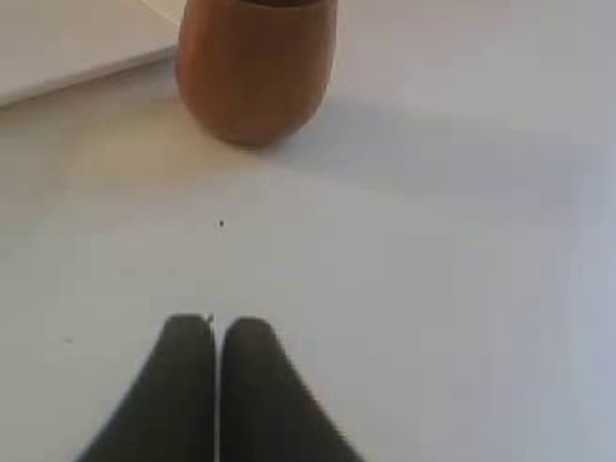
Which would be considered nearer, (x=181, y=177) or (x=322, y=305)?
(x=322, y=305)

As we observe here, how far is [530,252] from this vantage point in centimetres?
41.9

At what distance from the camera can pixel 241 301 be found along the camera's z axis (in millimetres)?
359

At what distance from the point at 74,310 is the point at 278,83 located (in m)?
0.140

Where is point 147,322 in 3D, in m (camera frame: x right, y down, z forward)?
(-0.059, 0.034, 0.342)

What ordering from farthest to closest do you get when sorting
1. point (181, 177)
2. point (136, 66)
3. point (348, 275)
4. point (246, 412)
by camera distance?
point (136, 66), point (181, 177), point (348, 275), point (246, 412)

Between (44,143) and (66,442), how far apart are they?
0.550ft

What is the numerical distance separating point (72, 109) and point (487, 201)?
0.203m

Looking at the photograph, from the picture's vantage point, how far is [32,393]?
1.007 feet

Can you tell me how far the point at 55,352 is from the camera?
32.2cm

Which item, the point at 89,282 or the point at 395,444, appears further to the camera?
the point at 89,282

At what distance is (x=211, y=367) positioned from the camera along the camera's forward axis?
0.348 feet

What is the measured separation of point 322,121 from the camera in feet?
1.554

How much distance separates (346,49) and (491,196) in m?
0.144

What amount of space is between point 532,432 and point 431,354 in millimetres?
44

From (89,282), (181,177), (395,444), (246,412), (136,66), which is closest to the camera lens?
(246,412)

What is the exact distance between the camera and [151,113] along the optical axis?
1.481 ft

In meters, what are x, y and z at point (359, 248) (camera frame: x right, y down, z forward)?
(0.022, 0.007, 0.398)

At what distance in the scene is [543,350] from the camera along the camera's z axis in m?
0.371

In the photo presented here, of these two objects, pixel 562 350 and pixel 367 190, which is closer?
pixel 562 350

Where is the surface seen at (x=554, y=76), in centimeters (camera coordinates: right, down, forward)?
(14.3, -9.1, 55.8)

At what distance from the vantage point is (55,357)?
32.0 centimetres

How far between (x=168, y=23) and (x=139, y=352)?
10.04 inches
